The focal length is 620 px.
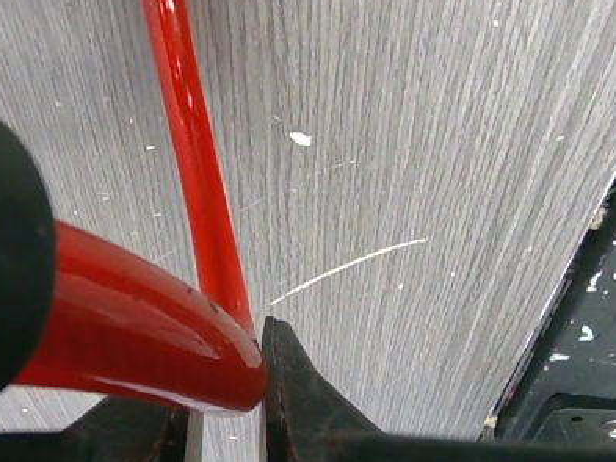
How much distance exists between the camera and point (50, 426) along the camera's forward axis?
38.9 cm

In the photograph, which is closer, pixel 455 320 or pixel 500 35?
pixel 500 35

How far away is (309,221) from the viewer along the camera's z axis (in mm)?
257

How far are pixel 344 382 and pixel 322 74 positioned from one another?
7.55 inches

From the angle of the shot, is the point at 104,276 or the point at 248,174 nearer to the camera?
the point at 104,276

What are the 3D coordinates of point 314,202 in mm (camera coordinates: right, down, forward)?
(2, -11, 250)

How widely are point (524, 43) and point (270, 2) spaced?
0.264ft

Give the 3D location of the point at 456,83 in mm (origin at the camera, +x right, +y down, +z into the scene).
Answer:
(49, -49, 213)

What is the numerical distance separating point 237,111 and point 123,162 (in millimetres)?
51

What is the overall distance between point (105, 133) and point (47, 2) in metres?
0.052

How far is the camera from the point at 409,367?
1.084ft

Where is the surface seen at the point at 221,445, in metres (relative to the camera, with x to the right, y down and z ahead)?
(-0.057, 0.142, 0.397)

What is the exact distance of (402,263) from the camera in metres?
0.274

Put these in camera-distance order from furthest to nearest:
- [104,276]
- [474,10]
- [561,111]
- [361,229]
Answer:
1. [361,229]
2. [561,111]
3. [474,10]
4. [104,276]

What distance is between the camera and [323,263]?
0.900 feet

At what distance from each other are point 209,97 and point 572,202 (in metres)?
0.145

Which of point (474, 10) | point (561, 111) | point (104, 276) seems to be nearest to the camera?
point (104, 276)

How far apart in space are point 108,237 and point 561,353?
22.7cm

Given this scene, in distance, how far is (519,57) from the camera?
0.206 meters

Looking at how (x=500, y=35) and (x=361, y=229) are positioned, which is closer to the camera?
(x=500, y=35)

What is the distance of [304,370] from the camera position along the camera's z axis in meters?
0.106

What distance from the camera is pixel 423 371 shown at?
334 mm

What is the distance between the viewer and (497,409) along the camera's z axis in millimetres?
362
